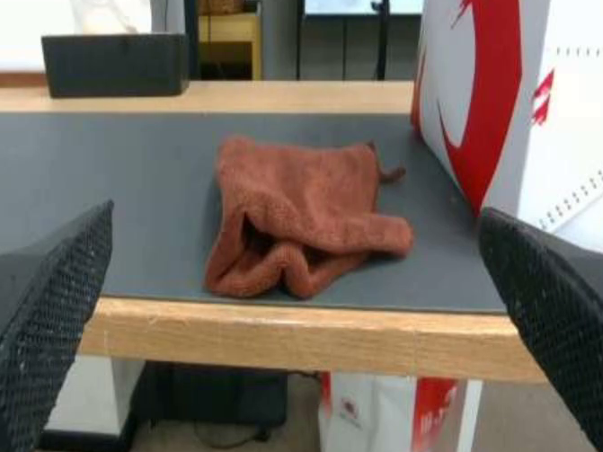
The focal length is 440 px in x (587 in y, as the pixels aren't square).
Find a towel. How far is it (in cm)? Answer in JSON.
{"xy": [300, 218], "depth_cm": 23.7}
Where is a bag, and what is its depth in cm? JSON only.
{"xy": [589, 52], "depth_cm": 23.1}
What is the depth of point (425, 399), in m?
0.959
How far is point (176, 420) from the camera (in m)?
1.185
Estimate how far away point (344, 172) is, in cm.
29.5
